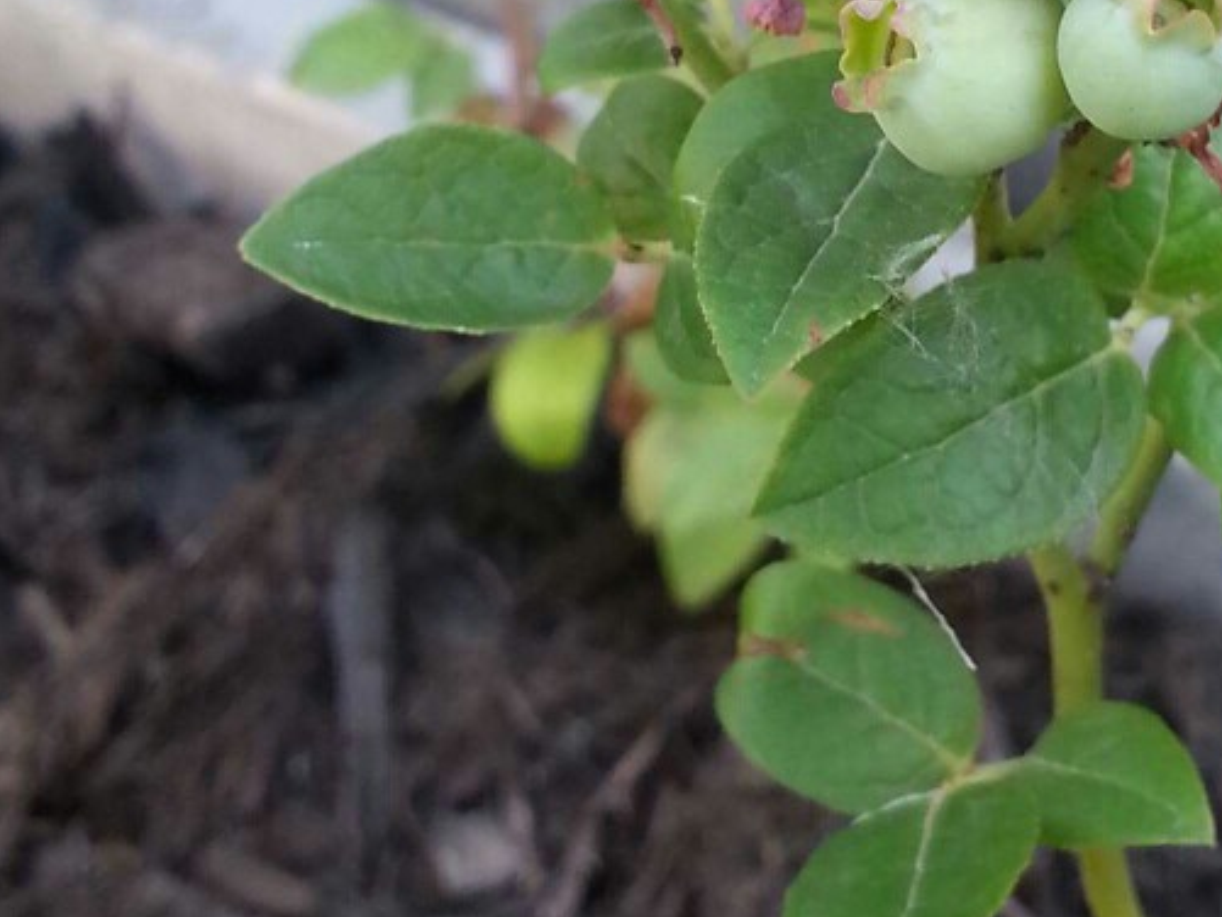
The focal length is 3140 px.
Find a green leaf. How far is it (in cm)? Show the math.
Position in the image: (959, 425)
Edges: (769, 523), (1115, 347)
Size in pixels = √((1115 - 769)² + (523 - 347)²) = 388 px
Actual size ≈ 2.1 cm
Depth = focal length × actual size / size in pixels = 3140 × 2.1 / 388 = 17.0 cm
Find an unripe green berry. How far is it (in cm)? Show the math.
Position in the image: (957, 64)
Edges: (845, 6), (1062, 118)
Size in pixels = √((1062 - 845)² + (118 - 6)²) = 244 px
Actual size ≈ 1.1 cm
Depth = focal length × actual size / size in pixels = 3140 × 1.1 / 244 = 14.2 cm
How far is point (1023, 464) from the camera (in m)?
0.17
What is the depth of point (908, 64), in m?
0.14
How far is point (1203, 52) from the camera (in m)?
0.14
